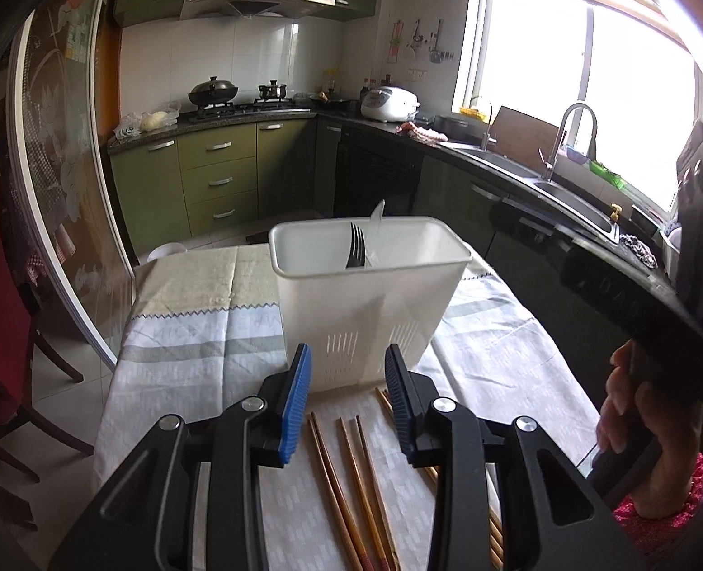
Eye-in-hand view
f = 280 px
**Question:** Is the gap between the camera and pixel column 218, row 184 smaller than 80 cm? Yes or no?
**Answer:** No

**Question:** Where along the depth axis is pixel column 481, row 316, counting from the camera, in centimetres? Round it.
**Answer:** 38 cm

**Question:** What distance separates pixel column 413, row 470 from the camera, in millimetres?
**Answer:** 212 mm

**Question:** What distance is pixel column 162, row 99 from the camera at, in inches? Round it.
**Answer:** 49 in

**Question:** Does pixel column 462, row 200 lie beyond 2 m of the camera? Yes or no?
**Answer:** No

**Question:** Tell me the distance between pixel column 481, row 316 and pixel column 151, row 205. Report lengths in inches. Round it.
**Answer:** 66 in

